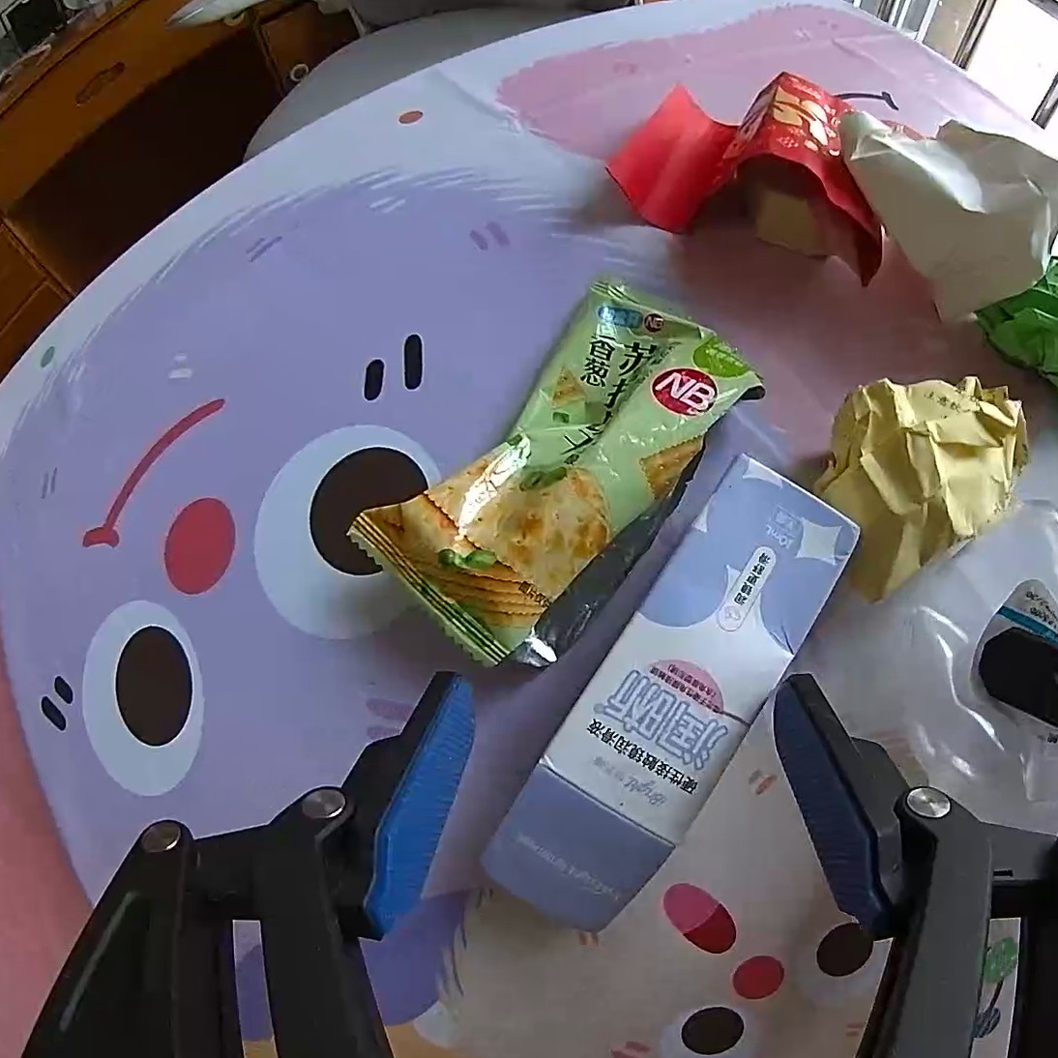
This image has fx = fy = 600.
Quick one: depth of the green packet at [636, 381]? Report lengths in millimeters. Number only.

169

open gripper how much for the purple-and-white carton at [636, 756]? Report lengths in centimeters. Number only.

3.6

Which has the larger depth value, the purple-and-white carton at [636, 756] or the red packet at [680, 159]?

red packet

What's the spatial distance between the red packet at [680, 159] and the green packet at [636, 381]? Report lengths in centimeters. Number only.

10.8

